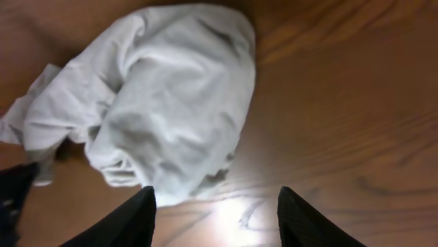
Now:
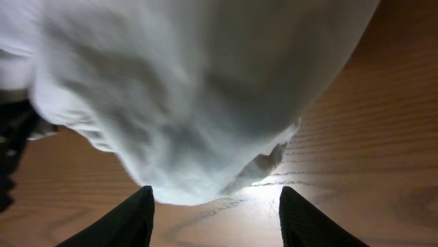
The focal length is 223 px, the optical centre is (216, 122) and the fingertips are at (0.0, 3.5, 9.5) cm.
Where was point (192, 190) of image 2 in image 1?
[174, 194]
